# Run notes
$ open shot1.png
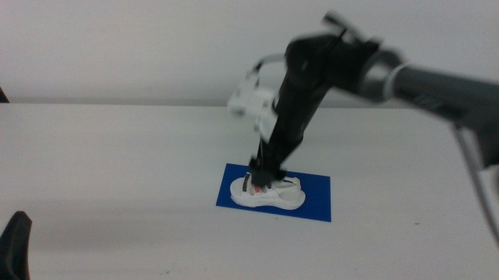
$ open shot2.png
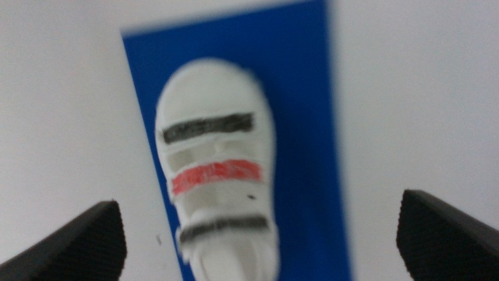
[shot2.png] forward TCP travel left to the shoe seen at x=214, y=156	8cm
